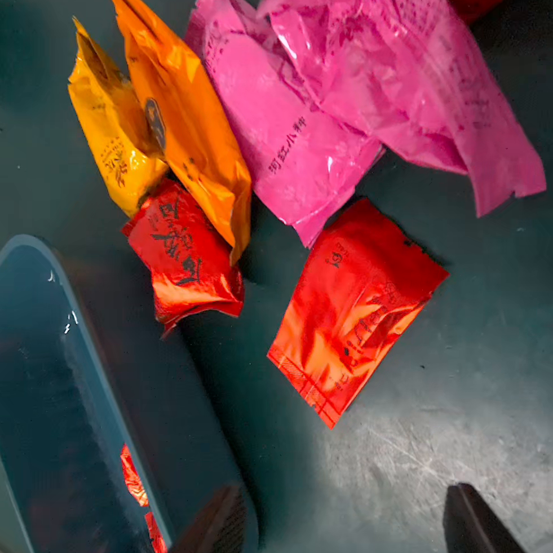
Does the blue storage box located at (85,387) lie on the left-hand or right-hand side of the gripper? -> left
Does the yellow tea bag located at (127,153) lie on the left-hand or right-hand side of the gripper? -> left
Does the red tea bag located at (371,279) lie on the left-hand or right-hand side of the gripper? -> right
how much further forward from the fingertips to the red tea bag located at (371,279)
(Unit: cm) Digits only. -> 9.3
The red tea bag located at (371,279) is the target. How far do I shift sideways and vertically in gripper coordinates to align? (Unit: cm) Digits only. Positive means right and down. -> (2.1, -2.1)
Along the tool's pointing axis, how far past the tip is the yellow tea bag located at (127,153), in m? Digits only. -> 0.162
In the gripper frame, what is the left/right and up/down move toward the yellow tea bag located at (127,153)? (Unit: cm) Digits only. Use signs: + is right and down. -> (-11.2, -6.2)
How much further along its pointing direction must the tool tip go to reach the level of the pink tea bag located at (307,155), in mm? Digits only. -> 118
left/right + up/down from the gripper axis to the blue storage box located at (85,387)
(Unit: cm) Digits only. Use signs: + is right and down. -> (-20.9, 12.3)
